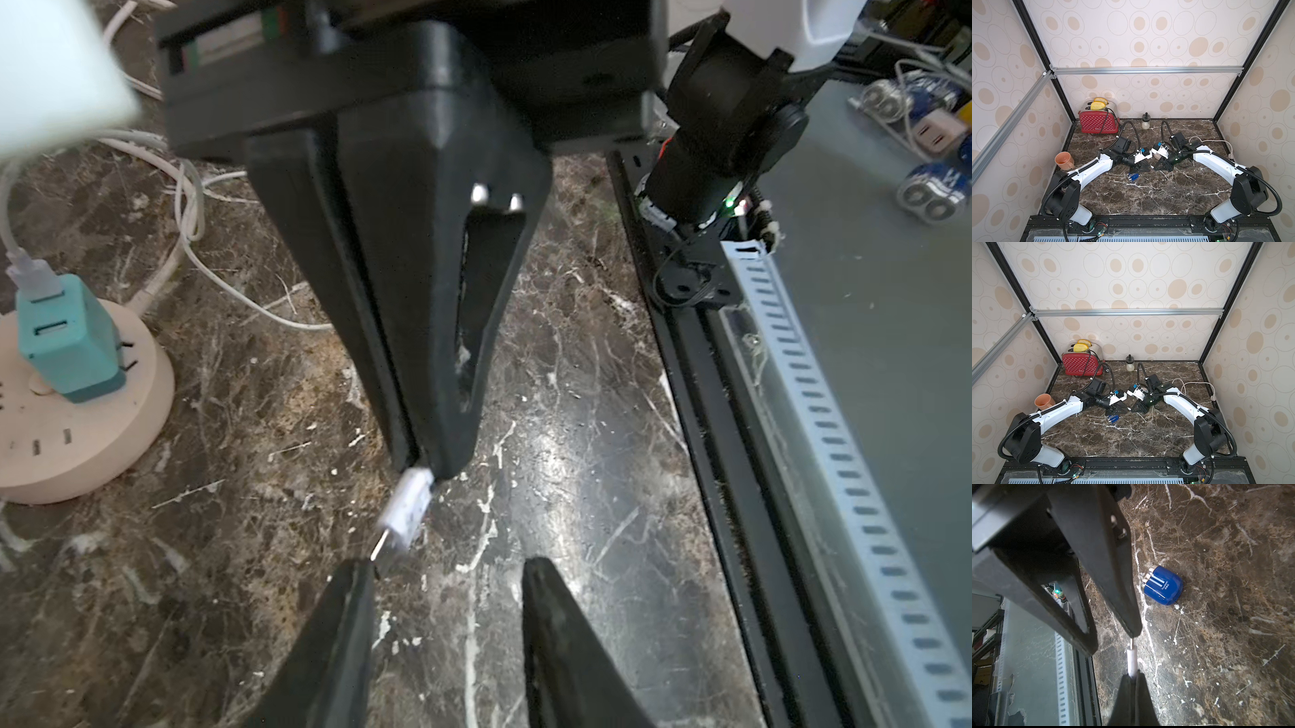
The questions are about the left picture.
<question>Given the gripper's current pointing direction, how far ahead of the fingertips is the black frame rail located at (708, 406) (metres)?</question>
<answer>The black frame rail located at (708, 406): 0.197 m.</answer>
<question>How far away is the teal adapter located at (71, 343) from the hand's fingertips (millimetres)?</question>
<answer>About 201 mm.</answer>
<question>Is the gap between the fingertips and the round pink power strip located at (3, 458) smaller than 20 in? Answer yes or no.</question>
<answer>yes</answer>
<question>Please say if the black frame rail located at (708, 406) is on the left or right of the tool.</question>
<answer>right</answer>
